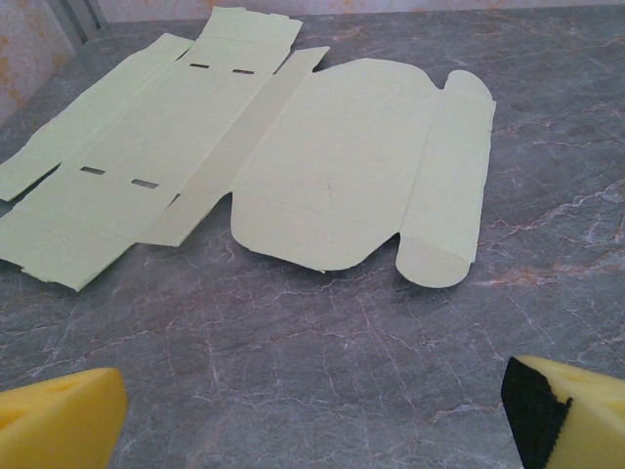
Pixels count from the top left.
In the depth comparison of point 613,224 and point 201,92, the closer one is point 613,224.
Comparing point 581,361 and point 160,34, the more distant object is point 160,34.
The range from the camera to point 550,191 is 22.1cm.
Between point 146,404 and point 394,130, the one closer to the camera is point 146,404.
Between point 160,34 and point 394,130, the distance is 28.8cm.
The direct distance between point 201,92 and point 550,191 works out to 26.6cm.
